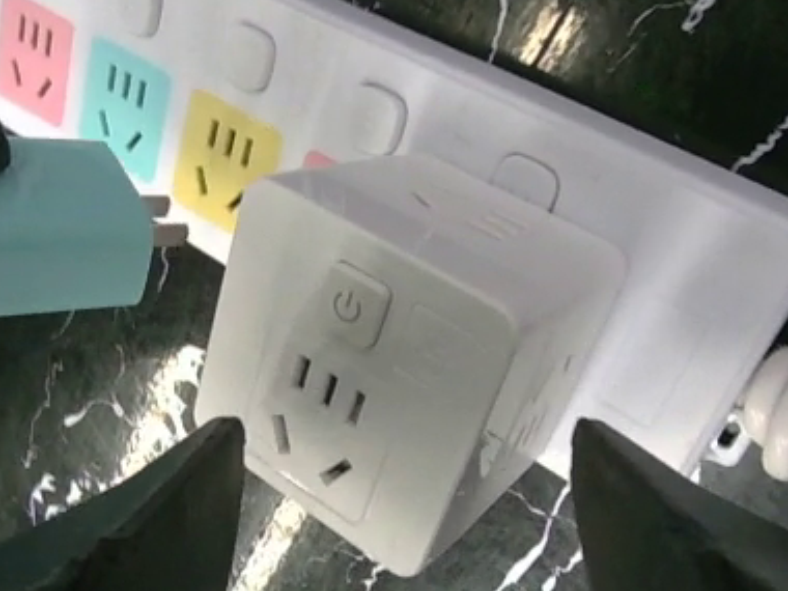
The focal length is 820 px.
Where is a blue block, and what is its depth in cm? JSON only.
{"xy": [54, 237], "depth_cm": 16.8}
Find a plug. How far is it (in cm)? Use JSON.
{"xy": [409, 322], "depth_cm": 13.6}
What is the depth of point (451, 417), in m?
0.137
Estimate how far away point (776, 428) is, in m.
0.169
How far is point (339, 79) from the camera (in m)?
0.201
